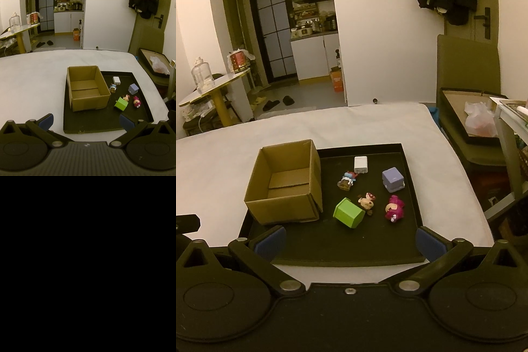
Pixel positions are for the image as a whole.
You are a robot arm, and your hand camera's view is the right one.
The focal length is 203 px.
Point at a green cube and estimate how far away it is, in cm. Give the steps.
Location: (349, 212)
Opposite edges: (336, 205), (360, 222)
Size in the image = √((360 - 336)² + (222 - 205)²) = 29 px
Physical size ≈ 6.0 cm
Depth = focal length × physical size / size in the image = 203 × 6.0 / 29 = 42.0 cm
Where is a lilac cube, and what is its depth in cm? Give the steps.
Location: (392, 177)
Opposite edges: (388, 169), (397, 191)
Size in the image = √((397 - 388)² + (191 - 169)²) = 24 px
Physical size ≈ 5.6 cm
Depth = focal length × physical size / size in the image = 203 × 5.6 / 24 = 47.4 cm
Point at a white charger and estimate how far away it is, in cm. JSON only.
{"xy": [360, 165], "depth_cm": 53.0}
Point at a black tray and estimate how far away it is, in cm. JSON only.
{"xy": [334, 248], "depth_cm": 39.0}
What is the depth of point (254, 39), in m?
2.416
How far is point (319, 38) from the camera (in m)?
2.191
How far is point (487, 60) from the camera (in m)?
0.699
